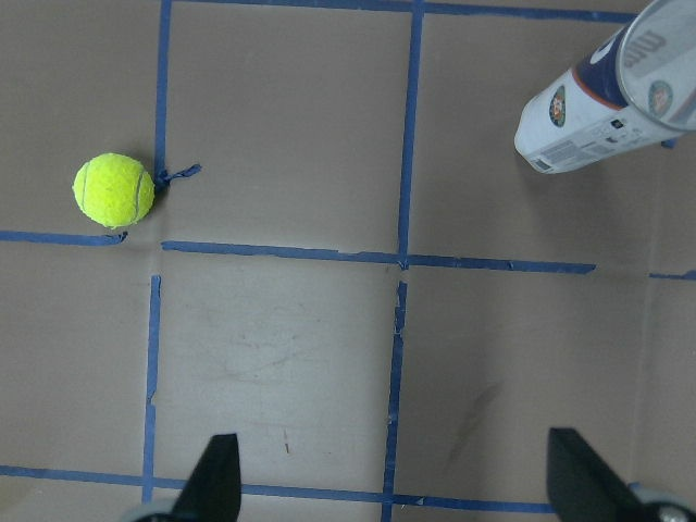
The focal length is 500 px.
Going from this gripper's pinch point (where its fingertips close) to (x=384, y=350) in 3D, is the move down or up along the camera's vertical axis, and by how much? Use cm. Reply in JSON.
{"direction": "down", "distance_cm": 3.0}

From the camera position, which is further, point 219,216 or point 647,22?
point 219,216

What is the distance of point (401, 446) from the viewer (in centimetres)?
49.7

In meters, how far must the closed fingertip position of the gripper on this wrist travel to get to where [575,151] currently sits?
0.297

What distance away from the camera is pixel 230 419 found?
500 millimetres

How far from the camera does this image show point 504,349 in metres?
0.490

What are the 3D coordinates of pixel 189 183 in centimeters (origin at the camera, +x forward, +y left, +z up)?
(48.8, 15.8, 7.5)

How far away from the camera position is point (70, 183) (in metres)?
0.490

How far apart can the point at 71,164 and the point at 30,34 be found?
13.1cm

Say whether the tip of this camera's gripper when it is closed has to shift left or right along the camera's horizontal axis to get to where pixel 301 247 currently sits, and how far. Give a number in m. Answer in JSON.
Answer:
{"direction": "left", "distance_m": 0.061}

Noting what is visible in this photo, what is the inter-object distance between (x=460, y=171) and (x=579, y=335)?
0.196m

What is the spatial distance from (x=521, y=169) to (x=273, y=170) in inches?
9.35

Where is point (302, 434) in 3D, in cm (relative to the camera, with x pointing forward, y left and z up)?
(49.9, 5.0, -17.3)

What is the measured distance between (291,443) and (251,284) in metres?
0.163

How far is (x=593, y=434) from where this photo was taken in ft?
1.614

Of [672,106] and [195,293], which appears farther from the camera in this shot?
[195,293]

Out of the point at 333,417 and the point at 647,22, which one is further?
the point at 333,417

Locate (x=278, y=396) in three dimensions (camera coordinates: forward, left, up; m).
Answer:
(0.498, 0.073, -0.135)

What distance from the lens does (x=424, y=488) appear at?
1.638 feet

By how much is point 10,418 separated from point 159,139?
31.9cm

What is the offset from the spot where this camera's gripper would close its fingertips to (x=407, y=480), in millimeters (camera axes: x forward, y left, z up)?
(339, -42, -160)

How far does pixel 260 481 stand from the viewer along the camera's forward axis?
1.649ft

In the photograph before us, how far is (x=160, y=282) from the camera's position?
0.494 m

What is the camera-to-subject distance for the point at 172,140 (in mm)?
486

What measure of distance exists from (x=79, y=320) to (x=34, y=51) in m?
0.265
